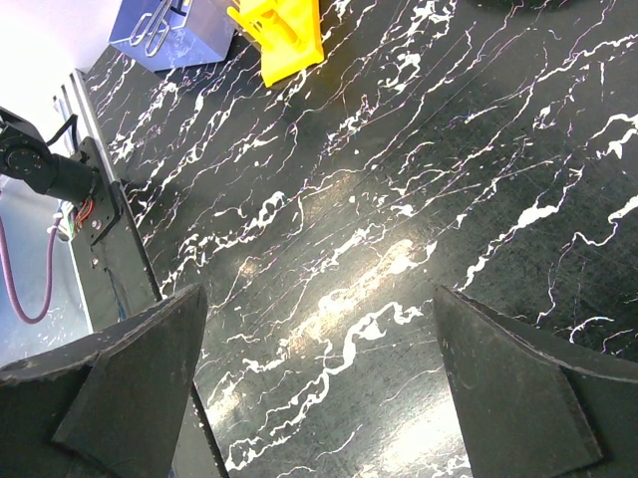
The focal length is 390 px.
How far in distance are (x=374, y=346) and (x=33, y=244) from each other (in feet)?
2.136

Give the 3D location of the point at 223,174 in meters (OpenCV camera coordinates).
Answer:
(-0.120, -0.083, 0.470)

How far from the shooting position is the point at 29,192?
2.381ft

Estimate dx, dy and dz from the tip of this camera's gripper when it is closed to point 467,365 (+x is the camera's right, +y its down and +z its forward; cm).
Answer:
(4.4, 1.6, -3.6)

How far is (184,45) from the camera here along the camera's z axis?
0.499 meters

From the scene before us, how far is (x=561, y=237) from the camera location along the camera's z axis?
0.912 feet

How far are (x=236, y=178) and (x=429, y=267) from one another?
0.251 meters

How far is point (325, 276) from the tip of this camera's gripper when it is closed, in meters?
0.219

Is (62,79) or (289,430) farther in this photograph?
(62,79)

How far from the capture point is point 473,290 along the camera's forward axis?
0.983 feet

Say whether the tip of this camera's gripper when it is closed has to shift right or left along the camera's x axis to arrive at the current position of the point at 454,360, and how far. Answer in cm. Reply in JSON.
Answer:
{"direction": "right", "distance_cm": 4.4}

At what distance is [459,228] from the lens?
0.316m

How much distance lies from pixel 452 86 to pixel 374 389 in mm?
273

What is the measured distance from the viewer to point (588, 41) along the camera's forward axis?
29.9 centimetres

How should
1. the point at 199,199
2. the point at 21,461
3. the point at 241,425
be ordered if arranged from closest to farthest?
the point at 21,461
the point at 241,425
the point at 199,199

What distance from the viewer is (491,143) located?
31.8 cm

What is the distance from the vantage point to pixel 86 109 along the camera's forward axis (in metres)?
0.686

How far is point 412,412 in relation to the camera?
30.1cm

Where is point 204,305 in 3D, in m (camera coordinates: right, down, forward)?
(-0.045, 0.024, 0.149)

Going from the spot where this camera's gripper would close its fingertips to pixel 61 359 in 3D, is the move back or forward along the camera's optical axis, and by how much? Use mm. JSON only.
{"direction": "back", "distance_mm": 70}

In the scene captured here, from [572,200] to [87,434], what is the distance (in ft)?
1.026

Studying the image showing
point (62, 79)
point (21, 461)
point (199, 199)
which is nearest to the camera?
point (21, 461)

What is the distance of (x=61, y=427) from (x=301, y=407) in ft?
1.004

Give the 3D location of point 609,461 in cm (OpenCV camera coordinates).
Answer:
(4.5, 3.5, 6.1)

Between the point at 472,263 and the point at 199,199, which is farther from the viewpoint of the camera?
the point at 199,199

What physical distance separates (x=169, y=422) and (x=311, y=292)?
0.855 ft

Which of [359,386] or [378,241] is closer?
[359,386]
